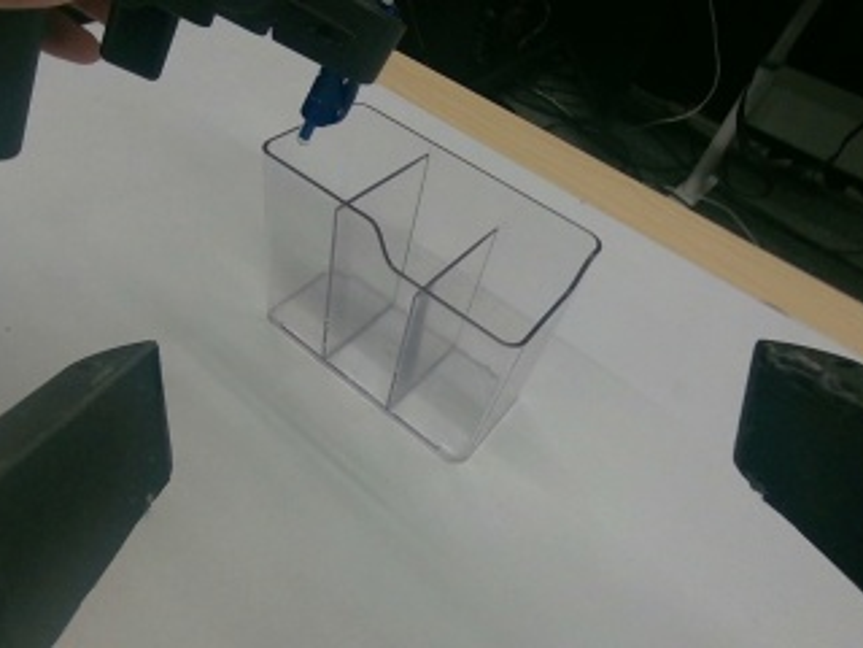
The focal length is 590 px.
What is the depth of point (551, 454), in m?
0.277
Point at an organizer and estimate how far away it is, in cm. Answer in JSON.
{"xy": [449, 230], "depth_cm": 26.9}
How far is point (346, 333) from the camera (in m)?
0.261
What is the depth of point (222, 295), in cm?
31.1
